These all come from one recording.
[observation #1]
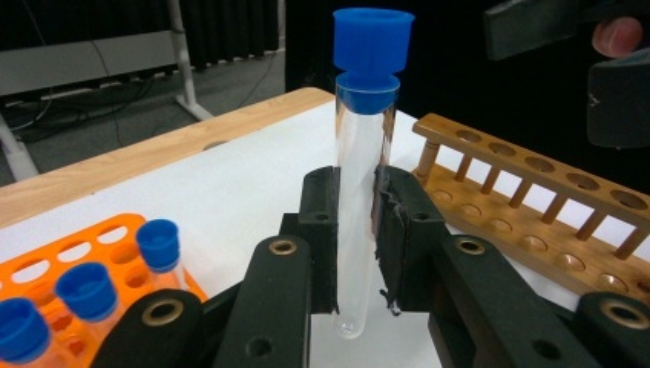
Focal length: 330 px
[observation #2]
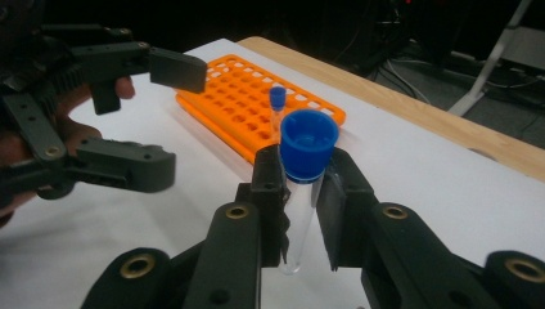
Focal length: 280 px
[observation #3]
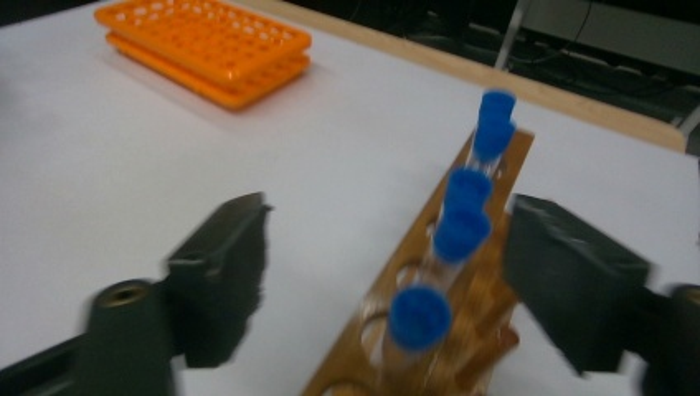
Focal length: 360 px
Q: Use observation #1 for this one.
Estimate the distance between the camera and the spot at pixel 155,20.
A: 181.7 centimeters
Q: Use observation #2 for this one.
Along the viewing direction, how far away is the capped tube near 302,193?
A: 7.8 centimeters
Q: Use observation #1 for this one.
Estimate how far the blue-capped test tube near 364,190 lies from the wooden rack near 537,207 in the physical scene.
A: 35.3 centimeters
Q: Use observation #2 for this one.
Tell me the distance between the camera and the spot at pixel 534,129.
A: 133.9 centimeters
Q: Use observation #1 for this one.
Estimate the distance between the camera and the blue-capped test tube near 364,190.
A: 7.4 centimeters
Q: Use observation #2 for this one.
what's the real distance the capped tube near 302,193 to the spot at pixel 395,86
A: 177.5 centimeters
